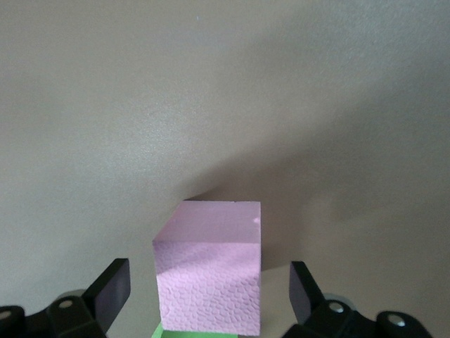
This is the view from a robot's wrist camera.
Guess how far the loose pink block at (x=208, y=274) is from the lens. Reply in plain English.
As far as I can tell, the loose pink block at (x=208, y=274) is 14.9 cm from the camera.

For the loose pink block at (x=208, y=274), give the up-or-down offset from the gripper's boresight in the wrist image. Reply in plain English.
For the arm to point straight at the loose pink block at (x=208, y=274), its up/down shift in the gripper's own frame is 0.7 cm up.

